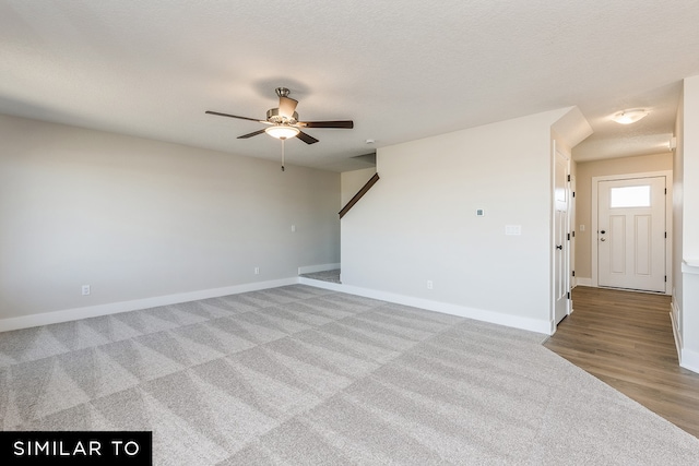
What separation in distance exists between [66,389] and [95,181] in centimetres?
295

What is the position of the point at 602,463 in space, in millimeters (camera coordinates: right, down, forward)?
(1313, 1197, 1628)

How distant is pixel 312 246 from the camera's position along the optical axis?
22.8 feet

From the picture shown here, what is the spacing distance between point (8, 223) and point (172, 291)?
203 cm

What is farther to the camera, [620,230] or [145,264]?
[620,230]

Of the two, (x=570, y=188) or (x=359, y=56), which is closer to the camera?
(x=359, y=56)

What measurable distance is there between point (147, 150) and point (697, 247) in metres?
6.44

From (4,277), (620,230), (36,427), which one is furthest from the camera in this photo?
(620,230)

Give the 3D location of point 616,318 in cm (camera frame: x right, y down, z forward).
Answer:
(351, 112, 412)

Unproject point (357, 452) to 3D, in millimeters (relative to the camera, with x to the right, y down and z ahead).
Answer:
(44, 1192, 1702)

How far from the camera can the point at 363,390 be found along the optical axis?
2352 mm

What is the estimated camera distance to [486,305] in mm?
4027

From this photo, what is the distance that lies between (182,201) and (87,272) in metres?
1.57

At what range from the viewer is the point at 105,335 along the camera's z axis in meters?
3.51

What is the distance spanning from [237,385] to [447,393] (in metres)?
1.58

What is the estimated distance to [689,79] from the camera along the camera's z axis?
269 cm

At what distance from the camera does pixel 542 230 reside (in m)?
3.57

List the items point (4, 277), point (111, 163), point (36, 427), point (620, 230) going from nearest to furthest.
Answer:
point (36, 427), point (4, 277), point (111, 163), point (620, 230)

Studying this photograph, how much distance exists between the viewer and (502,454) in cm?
169

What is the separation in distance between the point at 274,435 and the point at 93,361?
6.94 feet

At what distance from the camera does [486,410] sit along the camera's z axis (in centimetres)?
209

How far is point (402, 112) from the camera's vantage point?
3.55m

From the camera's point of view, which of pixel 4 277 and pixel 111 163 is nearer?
pixel 4 277
